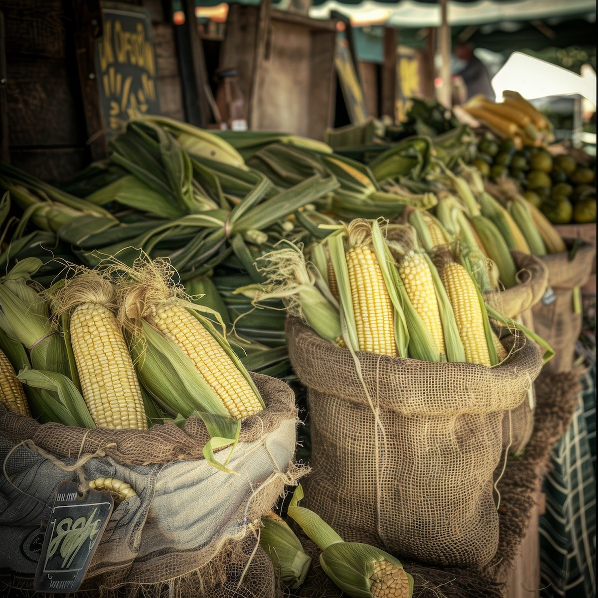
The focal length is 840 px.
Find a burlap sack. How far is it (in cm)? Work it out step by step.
Pixel: (408, 446)
Endpoints: (286, 334), (496, 527)
Size in the image = sqrt((496 - 286)^2 + (527 - 334)^2) = 285 px
Actual size: about 36.3 cm
Distance = focal length * actual size / size in the image = 840 * 36.3 / 285 = 107.0 cm
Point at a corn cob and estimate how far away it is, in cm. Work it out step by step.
Pixel: (185, 333)
Endpoints: (121, 266), (257, 410)
Size in the image = sqrt((257 - 121)^2 + (410 - 266)^2) = 198 px
Actual size: about 23.3 cm
Distance = focal length * actual size / size in the image = 840 * 23.3 / 198 = 98.8 cm
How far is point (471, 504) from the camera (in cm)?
107.8
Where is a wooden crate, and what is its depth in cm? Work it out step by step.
Pixel: (282, 69)
Endpoints: (245, 5), (322, 138)
Size in the image = sqrt((322 - 245)^2 + (138 - 5)^2) = 154 px
Actual size: about 43.9 cm
Distance = focal length * actual size / size in the image = 840 * 43.9 / 154 = 239.5 cm
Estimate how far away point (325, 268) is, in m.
1.151
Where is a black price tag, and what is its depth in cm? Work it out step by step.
Pixel: (71, 537)
Endpoints: (51, 591), (89, 490)
Size in the image = sqrt((89 - 51)^2 + (591 - 490)^2) = 108 px
Actual size: about 11.0 cm
Distance = focal length * actual size / size in the image = 840 * 11.0 / 108 = 85.6 cm
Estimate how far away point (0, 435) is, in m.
0.898
